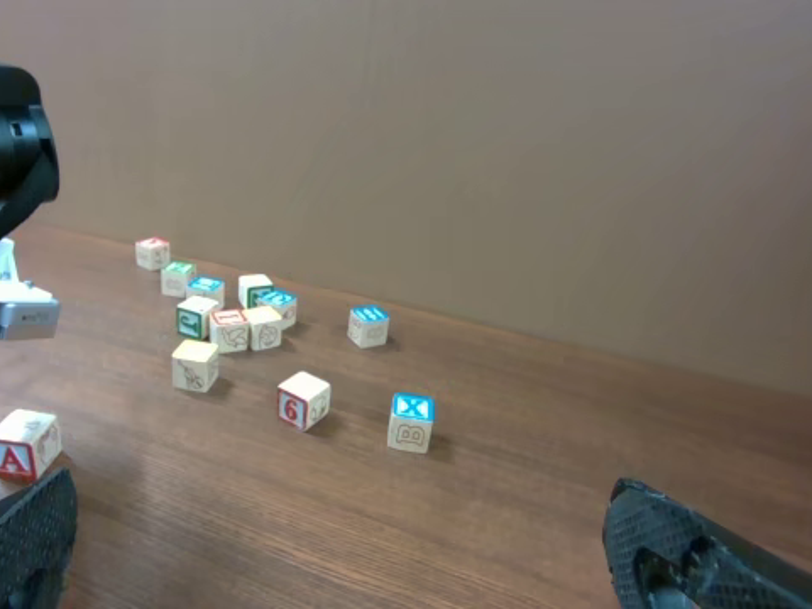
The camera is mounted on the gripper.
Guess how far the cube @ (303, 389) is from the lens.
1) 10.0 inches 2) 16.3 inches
2)
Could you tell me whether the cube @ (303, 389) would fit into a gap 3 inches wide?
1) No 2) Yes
2)
